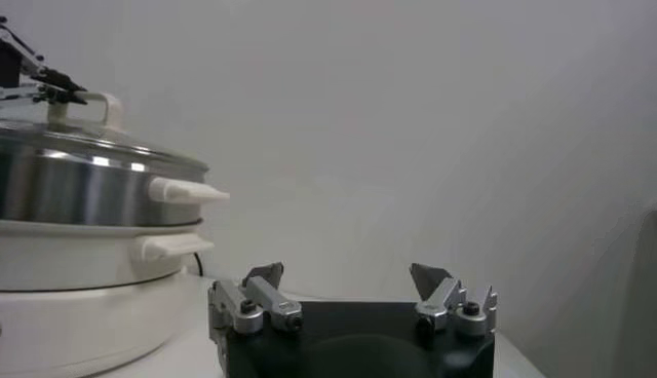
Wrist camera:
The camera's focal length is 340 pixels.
How far is the spot at pixel column 276, row 203 from where the picture was taken? No need to be exact.
Answer:
0.71 m
Guess how far the spot at pixel column 279, row 241 is from the lens. No need to be exact.
Answer:
0.71 m
What's the camera depth reading for the spot at pixel column 314, row 48? No need to be exact.
Answer:
0.71 m
